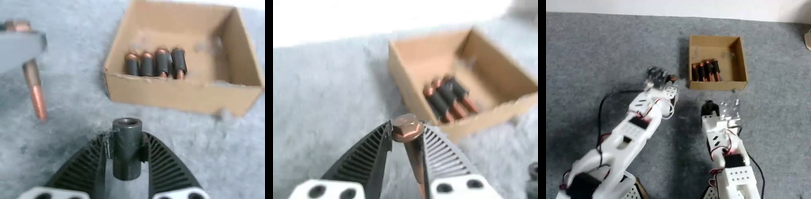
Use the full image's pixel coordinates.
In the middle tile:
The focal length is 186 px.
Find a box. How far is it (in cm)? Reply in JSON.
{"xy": [410, 79], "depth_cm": 22.5}
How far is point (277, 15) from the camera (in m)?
0.313
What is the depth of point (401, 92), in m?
0.271
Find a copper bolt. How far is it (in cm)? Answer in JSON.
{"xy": [405, 125], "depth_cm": 11.0}
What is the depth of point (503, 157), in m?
0.225
